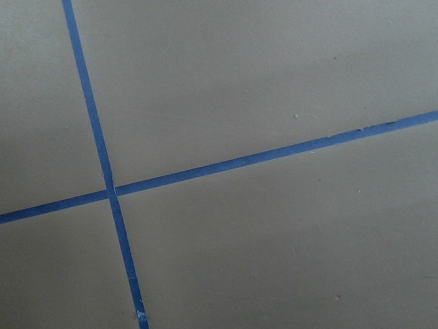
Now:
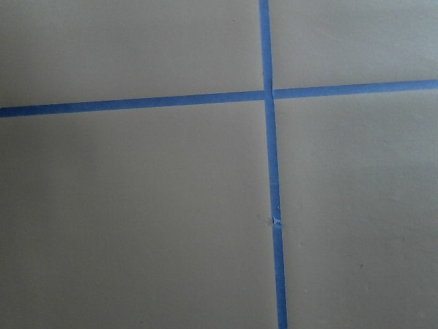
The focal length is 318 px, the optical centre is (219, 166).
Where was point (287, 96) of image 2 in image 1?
[130, 191]
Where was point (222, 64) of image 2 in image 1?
[63, 172]
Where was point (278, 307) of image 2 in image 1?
out of view
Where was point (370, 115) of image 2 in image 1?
[213, 196]
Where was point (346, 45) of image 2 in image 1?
[178, 132]
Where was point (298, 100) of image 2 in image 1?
[141, 193]
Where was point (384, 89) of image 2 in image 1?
[222, 168]
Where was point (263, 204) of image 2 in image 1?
[126, 300]
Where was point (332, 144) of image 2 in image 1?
[181, 230]
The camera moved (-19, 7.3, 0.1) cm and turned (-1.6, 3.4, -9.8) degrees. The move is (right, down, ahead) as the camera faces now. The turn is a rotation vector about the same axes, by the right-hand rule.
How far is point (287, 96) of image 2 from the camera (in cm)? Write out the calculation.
Match in image 1: (130, 191)
Lens distortion: small
Corrected for the turn = (130, 191) rotated by (1.6, -3.4, 9.8) degrees = (107, 165)
Shift in x = 107 − 287 = -180 px
Pixels from centre = 107 − 219 = -112 px
Depth = (focal length × move right − pixels from centre × move ahead) ÷ shift = (318 × (-19) − (-112) × 0.1) ÷ (-180) = (-6042 − (-11.2)) ÷ (-180) = -6030.8 ÷ (-180) = 33.5 cm
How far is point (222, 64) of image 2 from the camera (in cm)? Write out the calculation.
Match in image 1: (63, 172)
Lens distortion: small
Corrected for the turn = (63, 172) rotated by (1.6, -3.4, 9.8) degrees = (41, 134)
Shift in x = 41 − 222 = -181 px
Pixels from centre = 41 − 219 = -178 px
Depth = (focal length × move right − pixels from centre × move ahead) ÷ shift = (318 × (-19) − (-178) × 0.1) ÷ (-181) = (-6042 − (-17.8)) ÷ (-181) = -6024.2 ÷ (-181) = 33.3 cm
